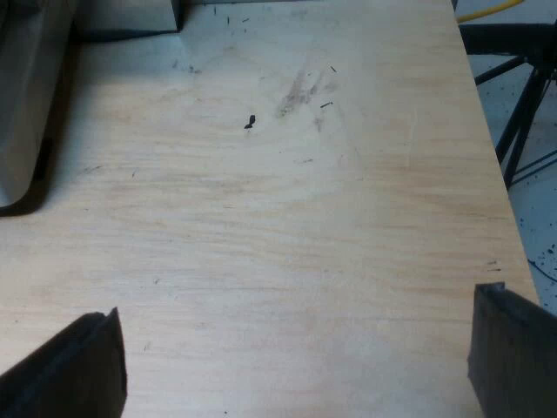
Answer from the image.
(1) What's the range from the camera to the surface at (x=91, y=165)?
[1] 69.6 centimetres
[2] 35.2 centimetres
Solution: [2]
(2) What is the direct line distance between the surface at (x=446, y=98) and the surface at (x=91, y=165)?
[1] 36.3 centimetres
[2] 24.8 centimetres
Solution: [2]
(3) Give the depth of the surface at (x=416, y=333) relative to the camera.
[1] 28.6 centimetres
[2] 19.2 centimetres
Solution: [1]
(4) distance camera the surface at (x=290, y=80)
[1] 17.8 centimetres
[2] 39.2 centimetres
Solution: [2]
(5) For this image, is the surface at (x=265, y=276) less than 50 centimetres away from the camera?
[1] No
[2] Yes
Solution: [2]
